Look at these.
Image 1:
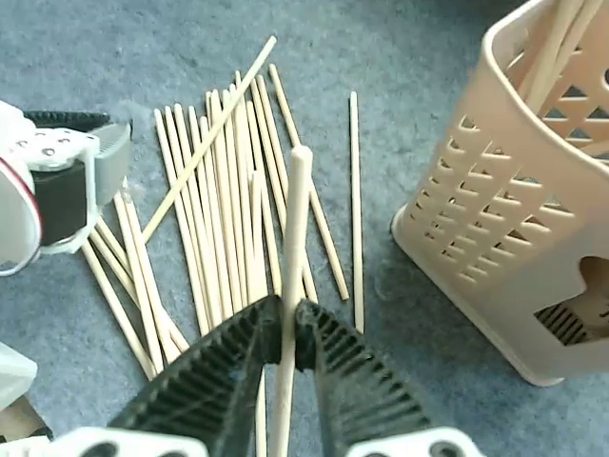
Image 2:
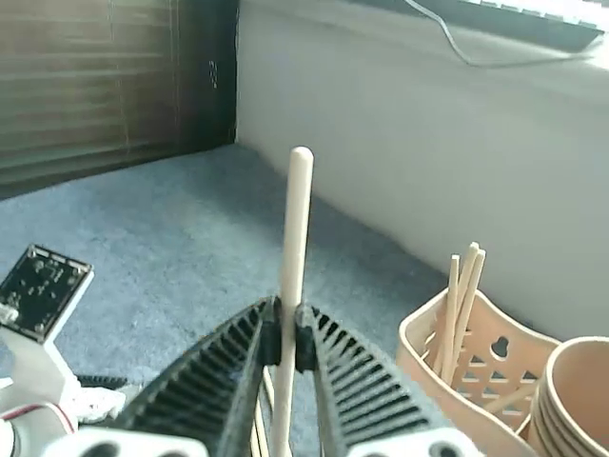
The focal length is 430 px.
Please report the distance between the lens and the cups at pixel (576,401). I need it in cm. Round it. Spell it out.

Twenty-two centimetres

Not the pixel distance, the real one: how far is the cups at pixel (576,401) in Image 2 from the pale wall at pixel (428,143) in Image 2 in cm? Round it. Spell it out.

Thirty-five centimetres

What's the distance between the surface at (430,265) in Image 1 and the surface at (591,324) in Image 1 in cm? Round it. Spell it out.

Ten centimetres

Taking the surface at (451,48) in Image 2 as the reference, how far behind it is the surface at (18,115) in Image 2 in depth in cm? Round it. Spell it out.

Thirteen centimetres

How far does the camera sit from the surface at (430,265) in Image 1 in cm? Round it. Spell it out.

Twenty-eight centimetres

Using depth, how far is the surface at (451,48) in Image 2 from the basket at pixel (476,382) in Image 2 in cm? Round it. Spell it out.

Thirty-two centimetres

